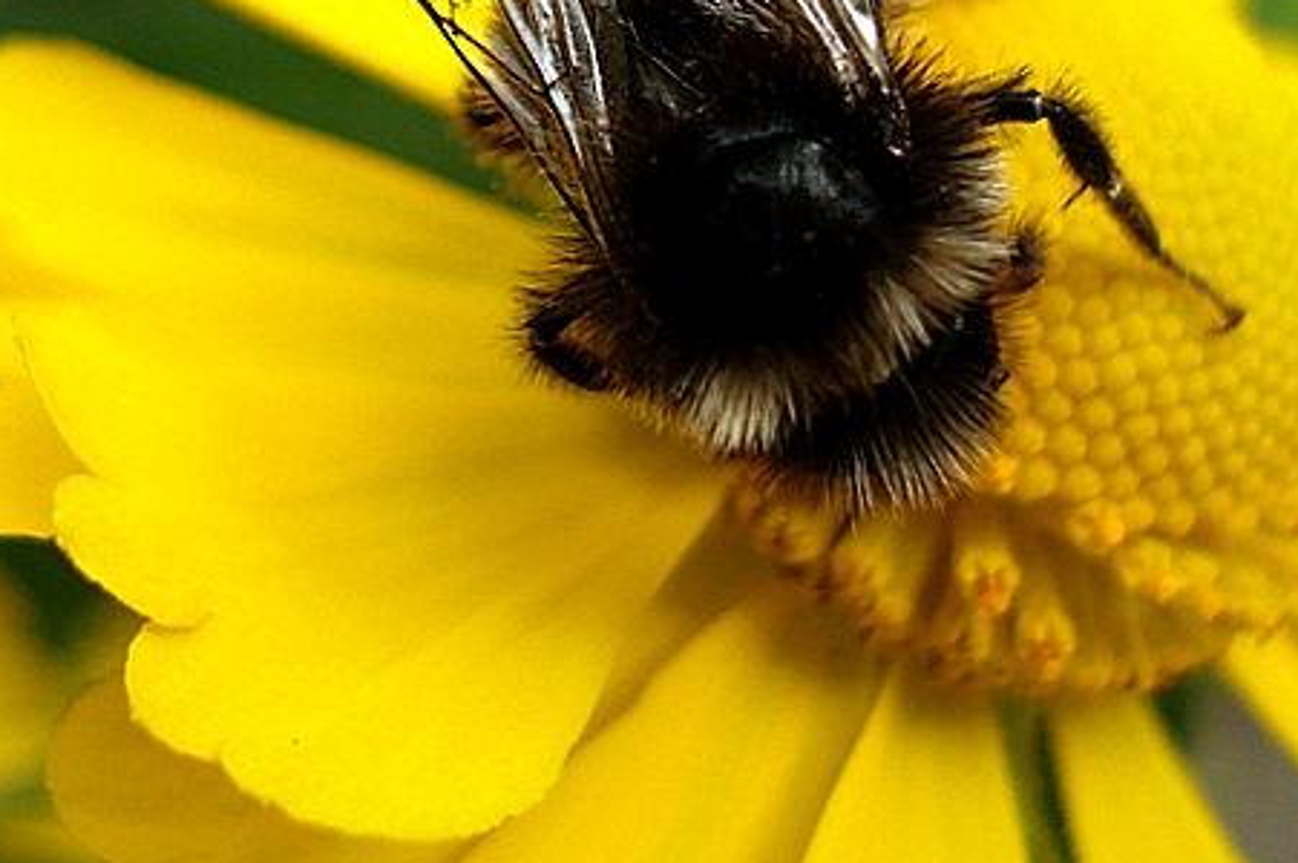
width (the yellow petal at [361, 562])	0.4 inches
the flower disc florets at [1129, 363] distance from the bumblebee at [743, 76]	0.5 inches
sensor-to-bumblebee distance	2.8 inches
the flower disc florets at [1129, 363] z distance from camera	3.1 inches
